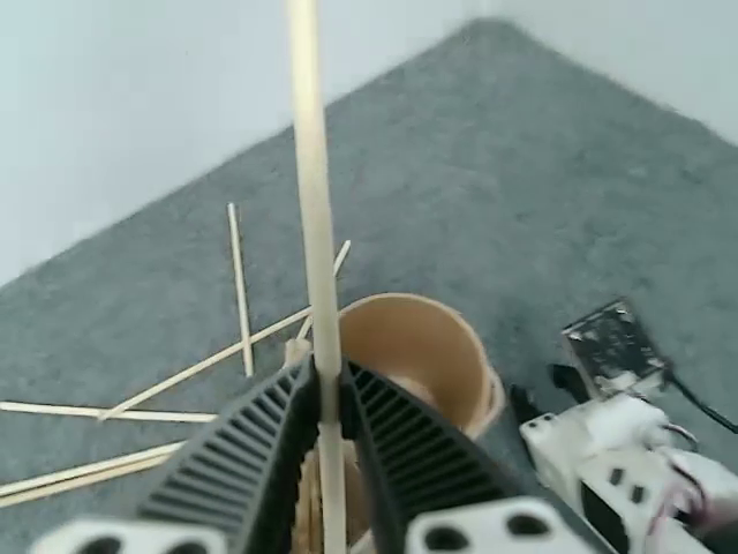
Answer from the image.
Q: What is the depth value of the spot at pixel (208, 311) (mm)? Return JSON.
A: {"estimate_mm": 495}
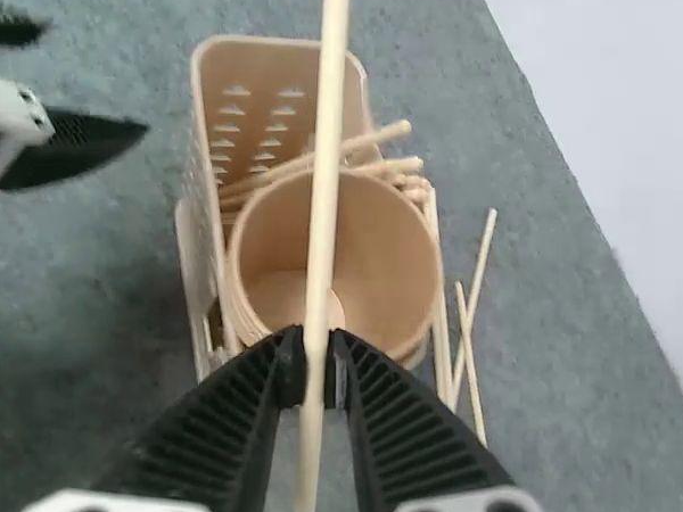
Q: What is the depth value of the single wooden chopstick near (329, 147) (mm)? Return JSON.
A: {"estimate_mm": 130}
